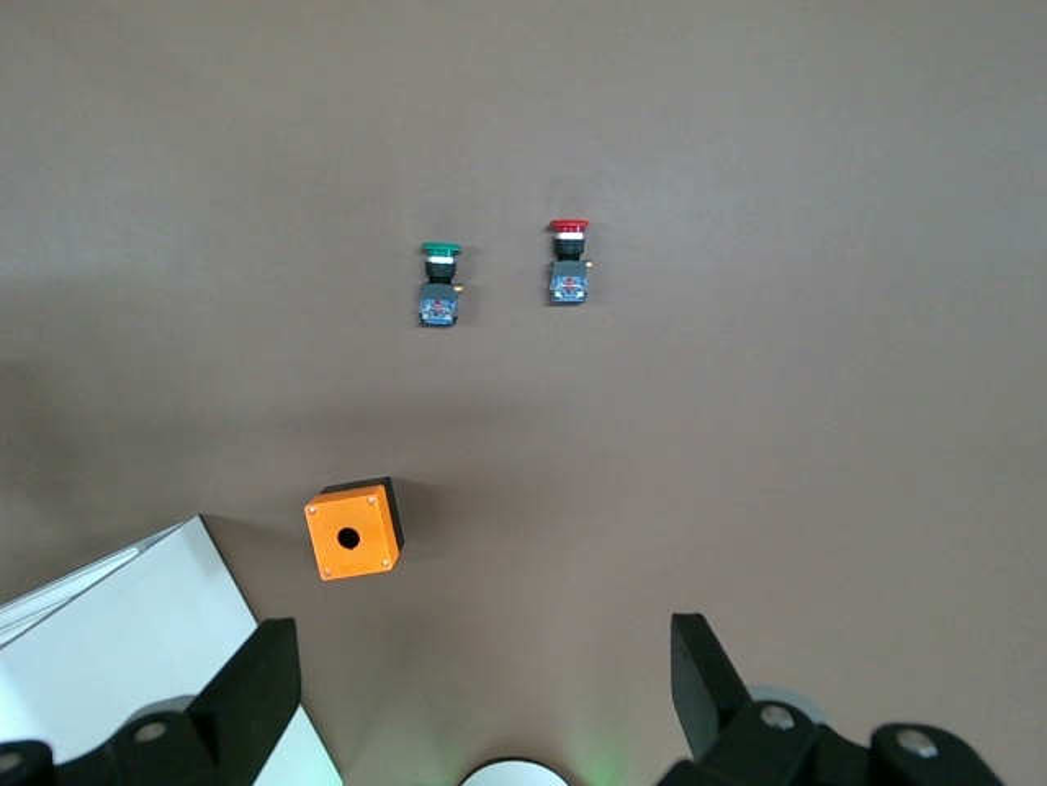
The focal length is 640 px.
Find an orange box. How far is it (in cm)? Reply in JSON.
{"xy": [354, 519], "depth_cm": 60.7}
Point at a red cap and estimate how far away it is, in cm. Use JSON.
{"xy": [561, 225], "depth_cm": 60.2}
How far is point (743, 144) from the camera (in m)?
0.60
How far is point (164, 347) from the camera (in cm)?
64.7
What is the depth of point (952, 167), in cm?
60.5
